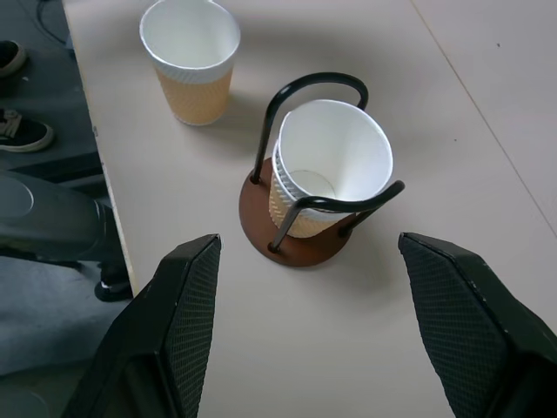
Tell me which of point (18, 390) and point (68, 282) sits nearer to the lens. point (18, 390)
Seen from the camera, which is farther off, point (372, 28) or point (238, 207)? point (372, 28)
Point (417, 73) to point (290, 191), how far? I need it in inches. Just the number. 11.2
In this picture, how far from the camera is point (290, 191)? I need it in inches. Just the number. 8.7
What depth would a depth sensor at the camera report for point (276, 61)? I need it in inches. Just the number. 14.6
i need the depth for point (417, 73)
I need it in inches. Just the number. 15.9
